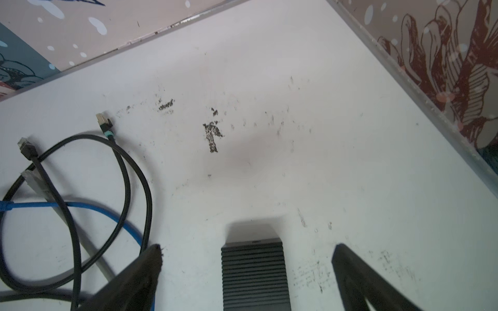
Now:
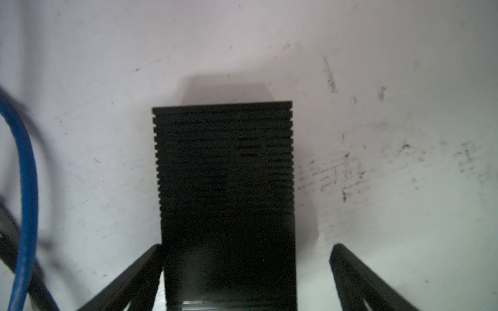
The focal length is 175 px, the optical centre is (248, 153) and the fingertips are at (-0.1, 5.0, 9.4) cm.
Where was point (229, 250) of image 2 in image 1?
out of view
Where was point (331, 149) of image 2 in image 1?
[309, 259]
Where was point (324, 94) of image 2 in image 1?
[300, 228]
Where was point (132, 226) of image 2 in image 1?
out of view
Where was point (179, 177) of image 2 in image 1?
[232, 283]
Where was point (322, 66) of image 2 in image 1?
[297, 212]
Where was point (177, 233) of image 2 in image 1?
out of view
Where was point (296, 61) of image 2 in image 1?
[284, 211]
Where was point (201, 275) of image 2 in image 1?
out of view
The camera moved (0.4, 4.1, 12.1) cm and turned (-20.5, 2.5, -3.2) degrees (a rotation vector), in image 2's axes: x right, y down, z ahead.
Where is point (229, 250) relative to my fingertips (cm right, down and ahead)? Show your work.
Same point in image 1: out of view, so can't triangulate
Depth ~ 8.6 cm
Right of the camera ~ -0.9 cm
Down from the camera ~ 4.5 cm
Offset = (right, down, depth) - fingertips = (-0.9, 4.5, 8.6) - (-0.1, 5.0, 9.4) = (-0.8, -0.5, -0.8) cm
Between the fingers? yes
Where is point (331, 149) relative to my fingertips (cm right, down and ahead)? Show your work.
Same point in image 1: (309, 259)
Lens distortion: small
Without the rotation = (309, 259) rotated by (20.5, -2.5, 3.2) degrees = (290, 188)
Disparity in x = 290 - 331 = -41 px
Pixels from centre = 290 - 248 = 42 px
Depth = (focal length * move right - pixels from centre * move ahead) / disparity = (175 * 0.4 - 42 * 12.1) / (-41) = (70 - 508.2) / (-41) = -438.2 / (-41) = 10.7 cm
Right of the camera = (x - centre x) * depth / focal length = (331 - 248) * 10.7 / 175 = 5.1 cm
Down from the camera = (y - centre y) * depth / focal length = (149 - 153) * 10.7 / 175 = -0.2 cm
Offset = (right, down, depth) - fingertips = (5.1, -0.2, 10.7) - (-0.1, 5.0, 9.4) = (5.2, -5.2, 1.3) cm
Between the fingers? no
